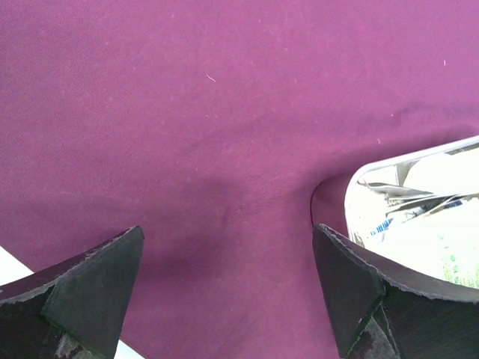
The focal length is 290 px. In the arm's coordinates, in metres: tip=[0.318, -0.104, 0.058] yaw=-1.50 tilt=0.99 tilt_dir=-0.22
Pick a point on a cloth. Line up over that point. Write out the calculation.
Cloth: pixel (188, 120)
Spot straight below the gripper: (202, 224)
Error right in the picture ~ -0.010 m
Error up in the picture ~ 0.068 m
Picture right, in the arm's axes = (cos(yaw), sin(yaw)) = (cos(-1.50), sin(-1.50)) = (0.071, -0.997)
Picture up, in the arm's axes = (-sin(yaw), cos(yaw)) = (0.997, 0.071)
Move = error right * picture right + error up * picture up = -0.010 * (0.071, -0.997) + 0.068 * (0.997, 0.071) = (0.067, 0.015) m
Target = tip + move = (0.318, -0.104) + (0.067, 0.015) = (0.385, -0.089) m
Length of the move = sqrt(0.067**2 + 0.015**2) = 0.069 m
Lined up already (within 0.02 m)? 0.069 >= 0.02, so no
